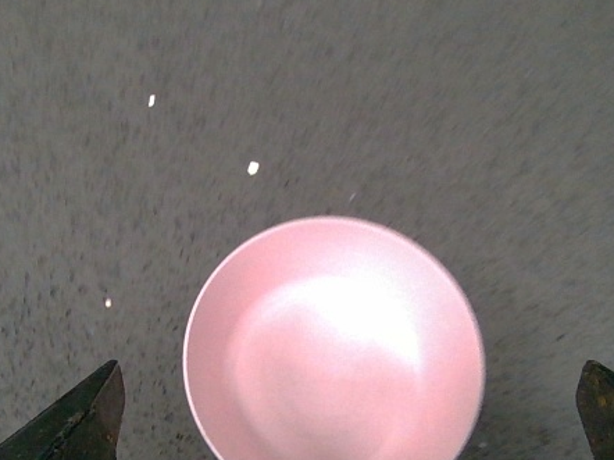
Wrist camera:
The forward offset of the bowl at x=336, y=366 from the gripper's fingertips along the gripper's axis is 0.124 meters.
